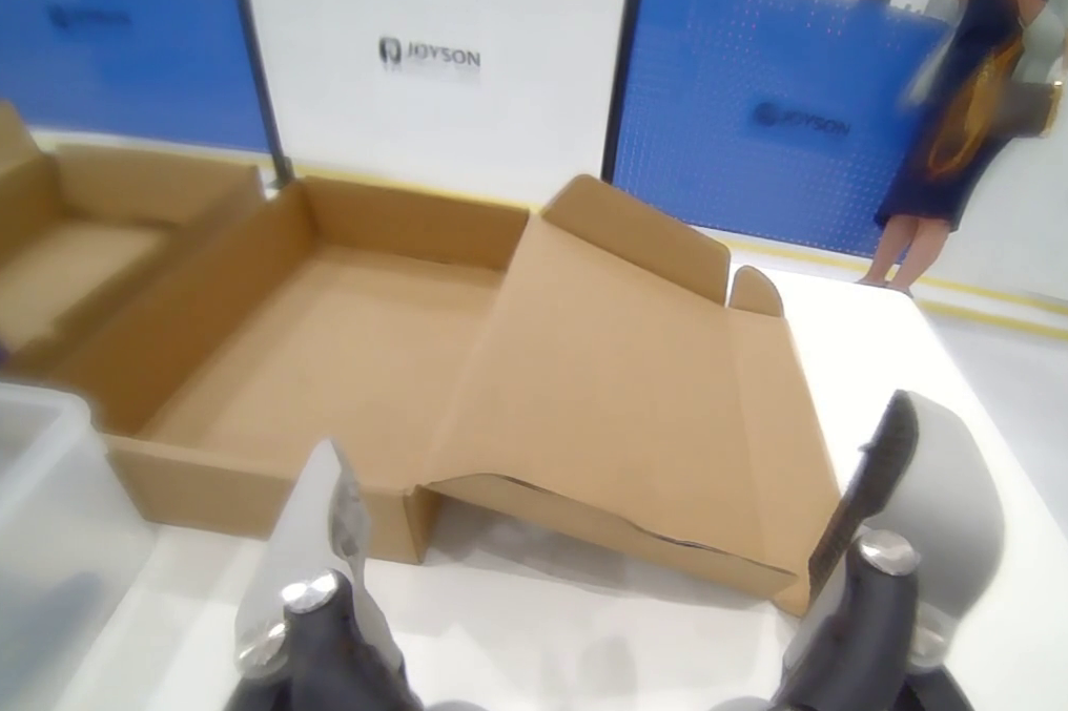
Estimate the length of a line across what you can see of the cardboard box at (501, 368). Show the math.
Actual span ≈ 49.2 cm
Opposite edges: (115, 316), (814, 411)
Span in the image = √((814 - 115)² + (411 - 316)²) = 705 px
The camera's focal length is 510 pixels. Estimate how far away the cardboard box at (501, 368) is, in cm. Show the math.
Distance = focal length · actual span / span in the image = 510 · 49.2 / 705 = 35.6 cm
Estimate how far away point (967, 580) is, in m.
0.07
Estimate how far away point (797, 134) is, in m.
2.05
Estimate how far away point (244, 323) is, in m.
0.39
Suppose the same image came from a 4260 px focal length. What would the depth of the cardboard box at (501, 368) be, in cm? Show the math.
Distance = focal length · actual span / span in the image = 4260 · 49.2 / 705 = 297.3 cm
